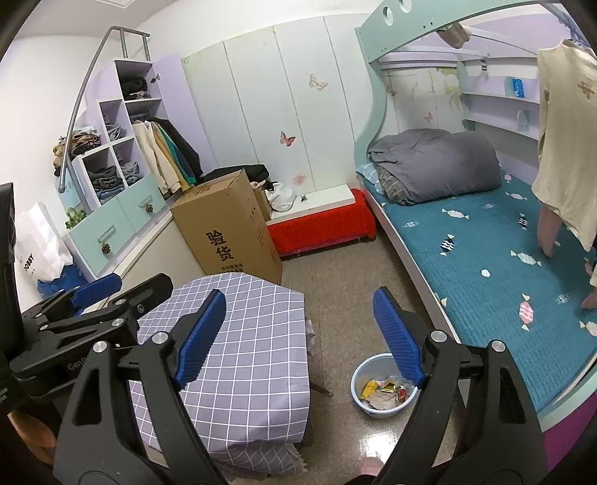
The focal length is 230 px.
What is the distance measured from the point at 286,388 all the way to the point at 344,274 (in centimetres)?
126.8

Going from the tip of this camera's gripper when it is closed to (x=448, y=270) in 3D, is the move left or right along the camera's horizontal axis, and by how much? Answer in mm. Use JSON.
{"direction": "right", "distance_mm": 593}

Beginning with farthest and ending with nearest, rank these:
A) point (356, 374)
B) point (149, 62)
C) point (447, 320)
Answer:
point (149, 62)
point (356, 374)
point (447, 320)

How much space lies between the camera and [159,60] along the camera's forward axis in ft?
4.009

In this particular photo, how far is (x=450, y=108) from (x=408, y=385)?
6.851 feet

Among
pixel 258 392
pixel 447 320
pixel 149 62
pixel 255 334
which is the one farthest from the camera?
pixel 149 62

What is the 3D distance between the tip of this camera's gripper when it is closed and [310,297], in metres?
1.395

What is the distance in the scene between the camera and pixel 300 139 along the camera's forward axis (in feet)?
5.663

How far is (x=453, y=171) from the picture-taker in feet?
3.645

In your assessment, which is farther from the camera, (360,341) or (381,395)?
(360,341)

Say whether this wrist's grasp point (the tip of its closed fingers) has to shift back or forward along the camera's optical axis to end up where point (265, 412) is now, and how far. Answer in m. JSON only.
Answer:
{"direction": "forward", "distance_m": 0.173}

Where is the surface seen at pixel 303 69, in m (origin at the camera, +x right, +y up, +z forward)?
(0.023, 1.207, 1.435)

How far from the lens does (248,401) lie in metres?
0.326

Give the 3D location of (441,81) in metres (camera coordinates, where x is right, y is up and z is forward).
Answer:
(1.208, 1.270, 1.385)

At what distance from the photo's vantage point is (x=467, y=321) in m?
0.558

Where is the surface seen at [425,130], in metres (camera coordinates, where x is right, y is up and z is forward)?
(1.016, 0.806, 1.540)

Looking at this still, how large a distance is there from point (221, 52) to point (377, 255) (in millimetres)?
1992

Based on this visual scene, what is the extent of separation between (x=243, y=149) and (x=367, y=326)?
5.128 feet

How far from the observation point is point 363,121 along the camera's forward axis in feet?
5.383

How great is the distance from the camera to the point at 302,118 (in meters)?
1.638

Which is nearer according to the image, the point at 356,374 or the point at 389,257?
the point at 356,374

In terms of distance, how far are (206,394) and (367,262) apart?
1419mm

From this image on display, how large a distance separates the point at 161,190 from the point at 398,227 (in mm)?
1447

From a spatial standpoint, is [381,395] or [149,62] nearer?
[381,395]

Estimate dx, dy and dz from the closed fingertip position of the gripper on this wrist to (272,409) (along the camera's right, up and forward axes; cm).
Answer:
(-4.9, -27.5, 17.8)

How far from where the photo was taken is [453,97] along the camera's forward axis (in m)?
1.441

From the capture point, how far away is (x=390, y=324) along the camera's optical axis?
0.298 feet
